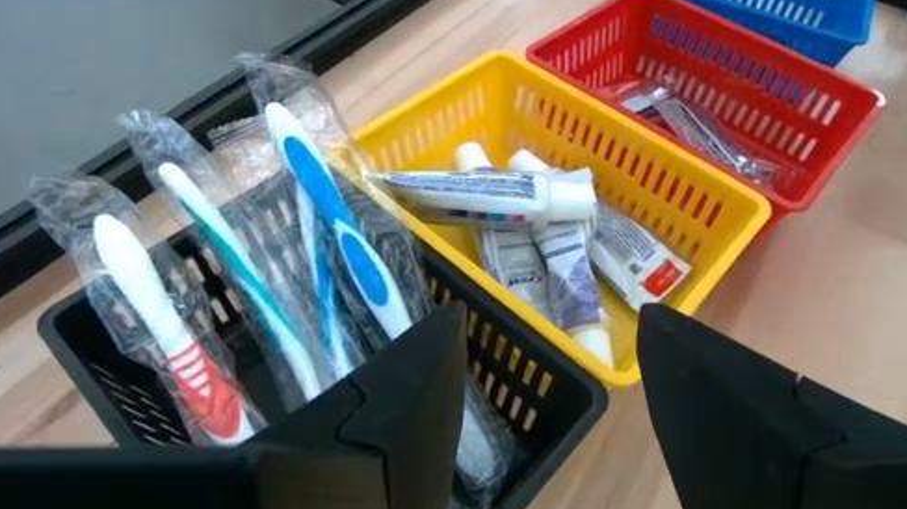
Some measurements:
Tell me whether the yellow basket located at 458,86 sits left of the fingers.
Yes

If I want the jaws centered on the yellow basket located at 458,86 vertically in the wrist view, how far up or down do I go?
About 22 mm up.

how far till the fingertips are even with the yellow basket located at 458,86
197 mm from the fingertips.

